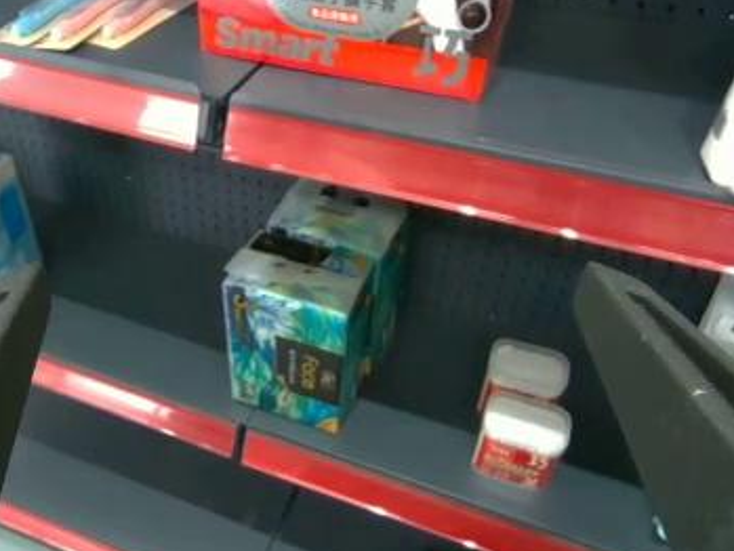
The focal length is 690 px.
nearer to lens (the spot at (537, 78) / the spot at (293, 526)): the spot at (537, 78)
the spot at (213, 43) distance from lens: 55.8 centimetres
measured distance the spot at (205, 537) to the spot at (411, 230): 53.9 centimetres
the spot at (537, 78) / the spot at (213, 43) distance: 25.7 centimetres
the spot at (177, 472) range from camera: 103.4 centimetres
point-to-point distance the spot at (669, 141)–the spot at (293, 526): 74.5 centimetres
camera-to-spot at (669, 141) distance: 50.8 centimetres
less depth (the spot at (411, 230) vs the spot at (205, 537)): the spot at (411, 230)
